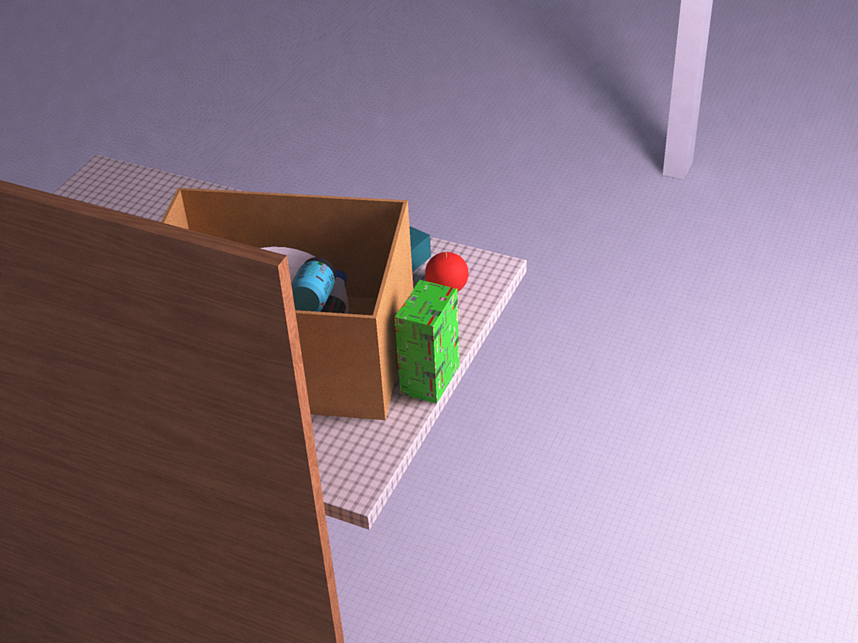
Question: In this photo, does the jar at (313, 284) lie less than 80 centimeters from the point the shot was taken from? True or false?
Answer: False.

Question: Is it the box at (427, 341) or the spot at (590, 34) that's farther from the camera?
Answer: The spot at (590, 34).

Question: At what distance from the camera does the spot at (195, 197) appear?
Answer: Around 211 centimeters.

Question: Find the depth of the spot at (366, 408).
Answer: Around 197 centimeters.

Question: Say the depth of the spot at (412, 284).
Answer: Around 217 centimeters.

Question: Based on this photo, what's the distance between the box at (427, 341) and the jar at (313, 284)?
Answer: Around 20 centimeters.

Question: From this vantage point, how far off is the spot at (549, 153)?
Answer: Around 373 centimeters.

